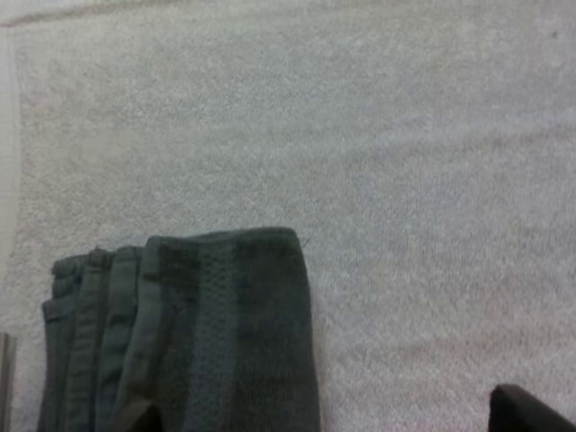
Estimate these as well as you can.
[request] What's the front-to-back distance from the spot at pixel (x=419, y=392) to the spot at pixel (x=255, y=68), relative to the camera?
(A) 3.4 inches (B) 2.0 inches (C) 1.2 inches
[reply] (B) 2.0 inches
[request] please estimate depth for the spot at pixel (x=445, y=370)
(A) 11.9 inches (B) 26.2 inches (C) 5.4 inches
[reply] (A) 11.9 inches
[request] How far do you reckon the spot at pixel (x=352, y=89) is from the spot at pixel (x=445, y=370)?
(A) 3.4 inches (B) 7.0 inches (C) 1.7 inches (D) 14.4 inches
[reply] (B) 7.0 inches
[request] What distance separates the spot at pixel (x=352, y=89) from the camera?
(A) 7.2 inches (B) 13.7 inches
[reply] (B) 13.7 inches
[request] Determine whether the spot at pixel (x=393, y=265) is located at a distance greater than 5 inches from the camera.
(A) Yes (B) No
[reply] (A) Yes
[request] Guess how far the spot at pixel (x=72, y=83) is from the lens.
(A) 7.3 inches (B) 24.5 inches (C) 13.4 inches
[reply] (C) 13.4 inches
